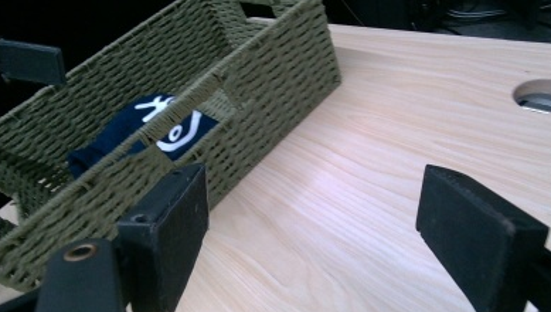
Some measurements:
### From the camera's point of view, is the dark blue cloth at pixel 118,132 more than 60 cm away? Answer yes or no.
No

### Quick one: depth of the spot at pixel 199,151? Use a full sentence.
The spot at pixel 199,151 is at a depth of 30.1 cm.

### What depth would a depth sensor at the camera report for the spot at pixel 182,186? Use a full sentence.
The distance between the camera and the spot at pixel 182,186 comes out to 8.2 cm.

